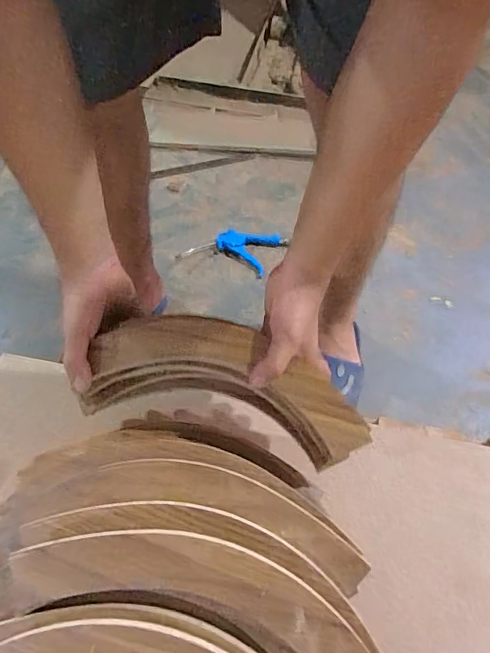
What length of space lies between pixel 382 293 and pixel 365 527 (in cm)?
55.8

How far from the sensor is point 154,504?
43.2 cm

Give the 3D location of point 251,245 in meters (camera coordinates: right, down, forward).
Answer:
(0.013, -0.180, 1.061)

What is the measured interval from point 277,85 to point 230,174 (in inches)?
20.65

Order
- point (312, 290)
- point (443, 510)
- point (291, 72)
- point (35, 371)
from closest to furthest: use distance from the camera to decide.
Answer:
point (312, 290), point (443, 510), point (35, 371), point (291, 72)

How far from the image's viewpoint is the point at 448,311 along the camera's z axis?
1.036 m

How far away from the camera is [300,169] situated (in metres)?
1.163

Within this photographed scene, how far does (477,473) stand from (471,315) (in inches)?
19.25

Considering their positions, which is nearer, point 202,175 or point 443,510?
point 443,510

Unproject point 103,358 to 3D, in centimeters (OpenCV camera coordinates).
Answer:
(-15.9, 3.6, 52.9)

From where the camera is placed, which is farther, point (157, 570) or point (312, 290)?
point (312, 290)

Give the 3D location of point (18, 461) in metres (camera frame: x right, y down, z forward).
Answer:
(-0.299, 0.177, 0.616)

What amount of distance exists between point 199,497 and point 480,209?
3.828 ft

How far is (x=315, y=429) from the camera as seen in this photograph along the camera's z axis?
50.0cm

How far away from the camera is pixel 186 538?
402mm

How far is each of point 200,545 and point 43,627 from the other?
0.456ft

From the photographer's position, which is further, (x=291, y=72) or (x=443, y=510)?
(x=291, y=72)

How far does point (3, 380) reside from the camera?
0.664 m

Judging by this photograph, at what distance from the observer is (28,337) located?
89.3cm

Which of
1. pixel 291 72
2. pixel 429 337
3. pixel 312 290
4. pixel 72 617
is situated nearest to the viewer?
pixel 72 617

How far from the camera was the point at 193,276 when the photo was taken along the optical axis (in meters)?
0.998

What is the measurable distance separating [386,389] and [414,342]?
0.137 m

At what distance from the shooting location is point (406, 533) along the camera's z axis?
58.4cm
